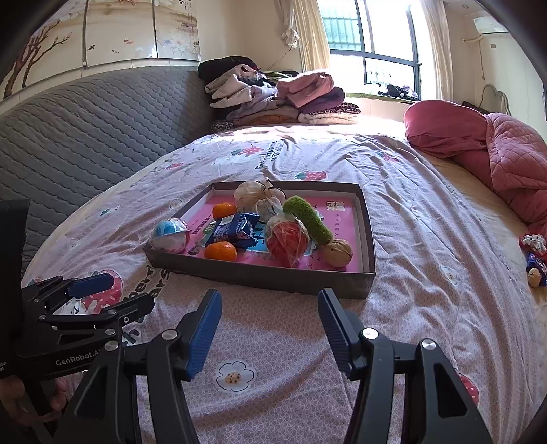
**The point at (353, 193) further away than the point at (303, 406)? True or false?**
true

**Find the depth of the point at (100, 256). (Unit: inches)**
12.0

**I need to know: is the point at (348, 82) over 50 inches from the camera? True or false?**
true

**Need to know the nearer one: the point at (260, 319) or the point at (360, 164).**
point at (260, 319)

